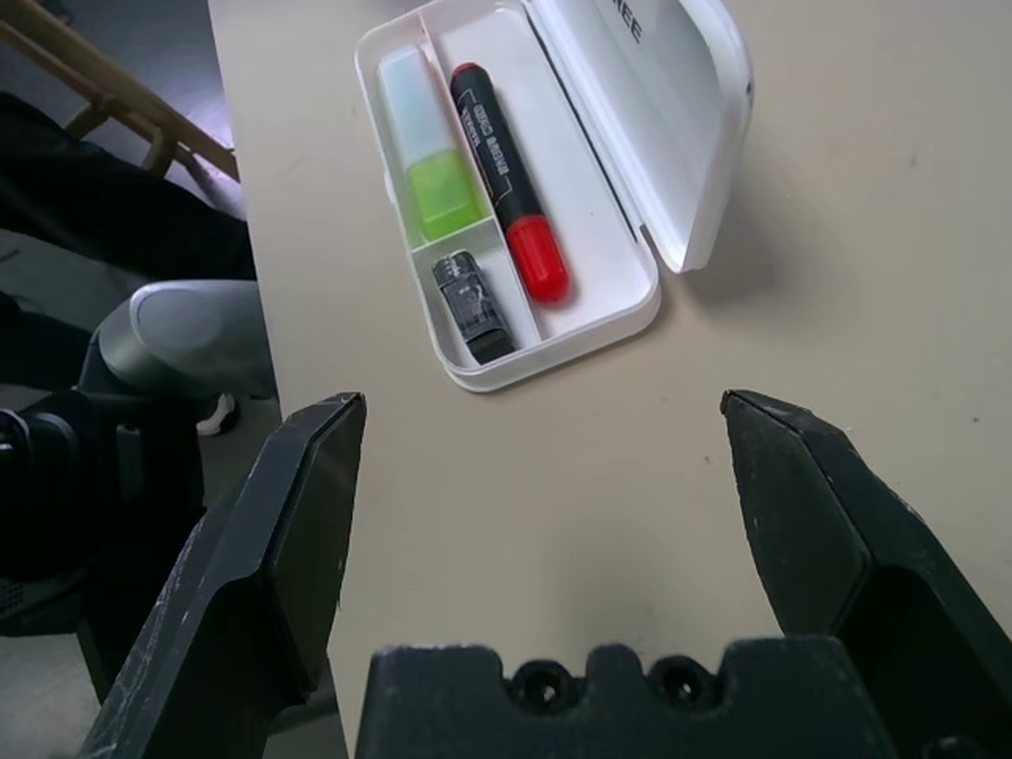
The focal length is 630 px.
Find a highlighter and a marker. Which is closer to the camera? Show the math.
Highlighter: at (440, 185), depth ≈ 25.9 cm
Marker: at (539, 261), depth ≈ 23.3 cm
Comparison: 23.3 < 25.9
Closer: marker
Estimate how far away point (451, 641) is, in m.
0.204
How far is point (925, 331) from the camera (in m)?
0.198
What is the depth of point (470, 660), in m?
0.060
